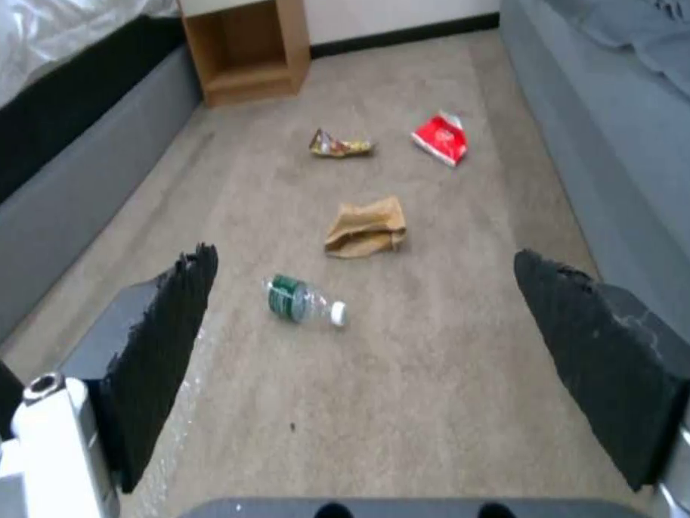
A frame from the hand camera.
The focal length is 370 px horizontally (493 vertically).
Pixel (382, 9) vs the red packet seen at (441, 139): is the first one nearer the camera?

No.

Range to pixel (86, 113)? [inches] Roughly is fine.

Roughly 42 inches.

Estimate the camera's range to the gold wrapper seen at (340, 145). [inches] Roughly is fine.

Roughly 44 inches.

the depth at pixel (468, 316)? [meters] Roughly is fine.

Roughly 0.66 meters.

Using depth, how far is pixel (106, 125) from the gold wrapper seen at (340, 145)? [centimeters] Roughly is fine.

Roughly 71 centimeters.

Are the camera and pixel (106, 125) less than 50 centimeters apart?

No.

